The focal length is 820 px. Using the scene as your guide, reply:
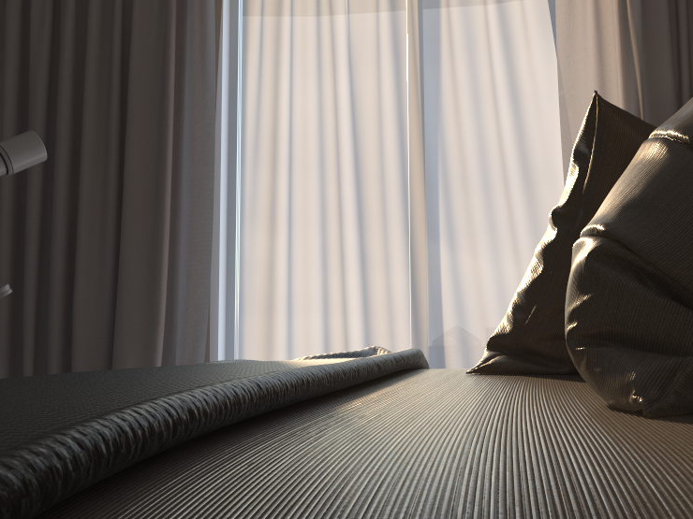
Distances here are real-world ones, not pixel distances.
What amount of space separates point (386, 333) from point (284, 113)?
1.03 m

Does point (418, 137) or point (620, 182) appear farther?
point (418, 137)

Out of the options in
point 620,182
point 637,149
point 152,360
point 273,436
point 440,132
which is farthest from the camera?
point 440,132

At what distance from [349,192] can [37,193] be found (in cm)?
127

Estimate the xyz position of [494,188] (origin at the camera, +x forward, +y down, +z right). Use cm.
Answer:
(338, -30, 62)

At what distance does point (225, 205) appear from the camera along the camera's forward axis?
346 centimetres

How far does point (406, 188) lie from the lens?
3.40m

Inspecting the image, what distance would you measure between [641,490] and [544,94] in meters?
3.26

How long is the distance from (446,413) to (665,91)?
10.0ft

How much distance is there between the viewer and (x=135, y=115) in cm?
340

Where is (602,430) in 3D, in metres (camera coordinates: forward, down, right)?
(0.52, 0.11, 0.16)

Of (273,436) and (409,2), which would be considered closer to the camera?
(273,436)

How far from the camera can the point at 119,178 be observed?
342 centimetres

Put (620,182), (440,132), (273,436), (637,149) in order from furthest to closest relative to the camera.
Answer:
(440,132)
(637,149)
(620,182)
(273,436)

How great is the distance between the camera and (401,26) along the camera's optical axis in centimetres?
344

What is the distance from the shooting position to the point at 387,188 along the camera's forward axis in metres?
3.46

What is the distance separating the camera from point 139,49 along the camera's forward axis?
3446mm

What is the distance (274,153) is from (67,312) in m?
1.05

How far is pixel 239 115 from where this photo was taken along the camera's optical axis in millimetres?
3490

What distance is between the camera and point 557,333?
1.18 m

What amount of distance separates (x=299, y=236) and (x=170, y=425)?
2.96 metres

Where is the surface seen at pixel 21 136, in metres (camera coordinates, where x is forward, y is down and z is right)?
(2.97, -0.44, -1.15)

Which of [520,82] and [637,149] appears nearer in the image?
[637,149]
